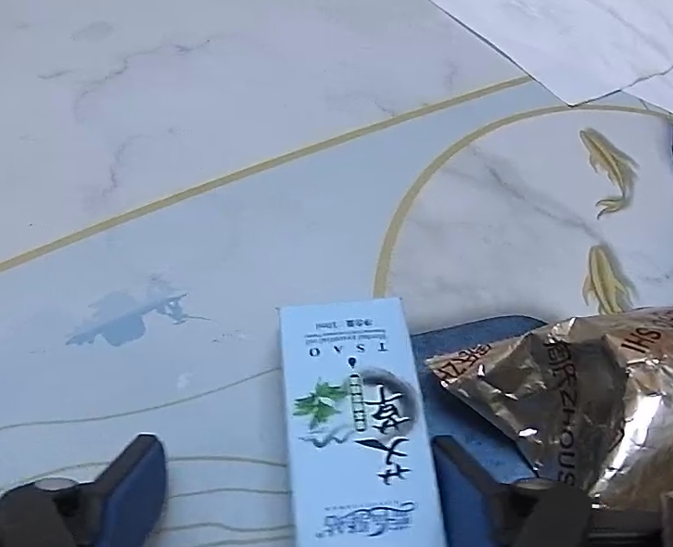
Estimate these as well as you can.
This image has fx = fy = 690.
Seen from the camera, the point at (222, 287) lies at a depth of 0.21 meters.
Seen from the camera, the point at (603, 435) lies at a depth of 0.14 meters.
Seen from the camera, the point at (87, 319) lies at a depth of 0.20 meters.
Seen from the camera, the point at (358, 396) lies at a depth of 0.15 meters.
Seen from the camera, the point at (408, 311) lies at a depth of 0.21 meters.
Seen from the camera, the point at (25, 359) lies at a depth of 0.19 meters.
